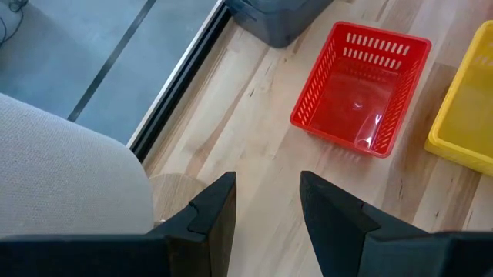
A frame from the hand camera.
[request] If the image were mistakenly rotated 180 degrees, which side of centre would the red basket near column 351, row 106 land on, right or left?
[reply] left
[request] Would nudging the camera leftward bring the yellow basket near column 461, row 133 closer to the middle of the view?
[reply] no
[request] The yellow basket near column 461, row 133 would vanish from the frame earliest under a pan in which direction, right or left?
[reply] left
